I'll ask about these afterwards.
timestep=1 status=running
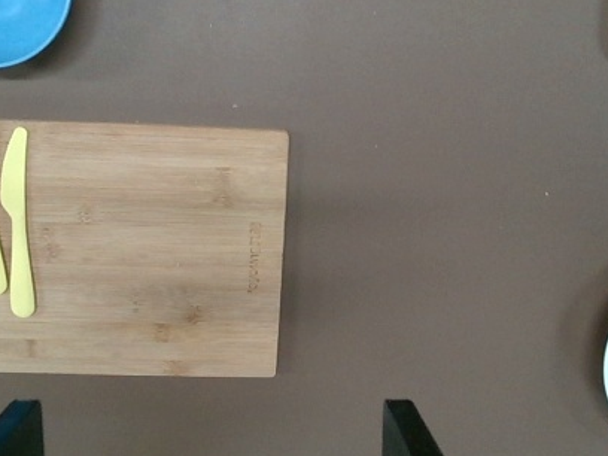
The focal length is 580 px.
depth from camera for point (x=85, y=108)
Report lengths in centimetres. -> 48.9cm
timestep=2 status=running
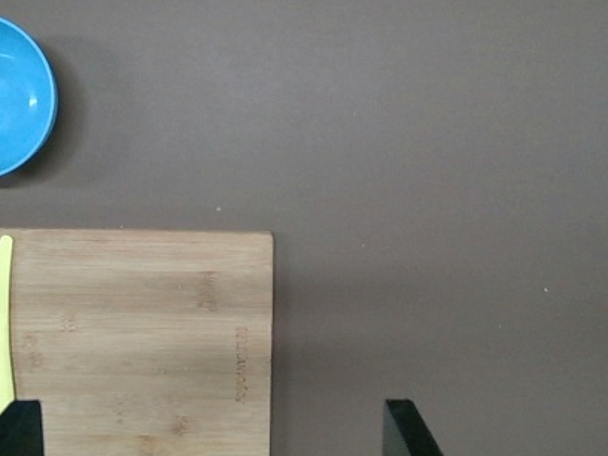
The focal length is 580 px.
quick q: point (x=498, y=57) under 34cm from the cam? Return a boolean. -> false
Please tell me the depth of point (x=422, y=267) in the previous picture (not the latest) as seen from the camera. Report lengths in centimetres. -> 57.2cm
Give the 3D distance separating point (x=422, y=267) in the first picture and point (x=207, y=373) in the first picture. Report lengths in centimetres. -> 22.9cm
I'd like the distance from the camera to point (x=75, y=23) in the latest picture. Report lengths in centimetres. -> 48.5cm
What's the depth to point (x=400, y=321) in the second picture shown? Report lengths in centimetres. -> 54.2cm
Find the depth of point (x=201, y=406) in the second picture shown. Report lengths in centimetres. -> 51.8cm
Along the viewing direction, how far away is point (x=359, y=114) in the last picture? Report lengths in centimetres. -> 51.9cm
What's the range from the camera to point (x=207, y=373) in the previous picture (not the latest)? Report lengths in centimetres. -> 55.4cm
